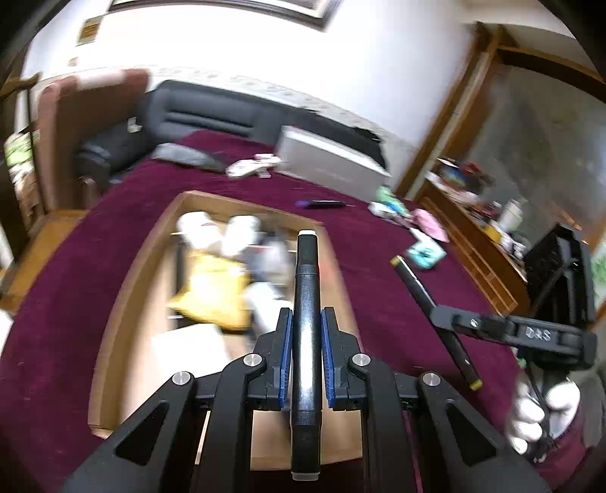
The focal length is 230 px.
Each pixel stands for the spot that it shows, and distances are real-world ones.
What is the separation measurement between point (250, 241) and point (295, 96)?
1620mm

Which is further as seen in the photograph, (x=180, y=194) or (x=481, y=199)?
(x=481, y=199)

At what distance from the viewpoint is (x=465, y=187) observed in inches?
48.25

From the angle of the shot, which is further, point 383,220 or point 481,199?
point 481,199

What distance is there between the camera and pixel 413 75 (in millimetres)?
1323

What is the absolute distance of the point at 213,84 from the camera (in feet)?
4.043

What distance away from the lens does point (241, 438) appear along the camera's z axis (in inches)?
1.78

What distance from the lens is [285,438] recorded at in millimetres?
140

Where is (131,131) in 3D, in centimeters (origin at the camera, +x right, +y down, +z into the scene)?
(-103.1, -74.5, 94.6)

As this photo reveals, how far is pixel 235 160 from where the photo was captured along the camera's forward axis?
503 mm

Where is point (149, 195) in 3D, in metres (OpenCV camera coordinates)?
(-0.235, -0.092, 0.286)

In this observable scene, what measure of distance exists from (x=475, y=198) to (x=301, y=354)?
5.031 feet

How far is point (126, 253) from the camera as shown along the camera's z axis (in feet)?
0.660

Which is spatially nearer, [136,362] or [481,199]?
[136,362]

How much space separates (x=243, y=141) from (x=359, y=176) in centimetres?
36.5

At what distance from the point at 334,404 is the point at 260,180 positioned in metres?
0.466

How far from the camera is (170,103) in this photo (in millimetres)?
1057
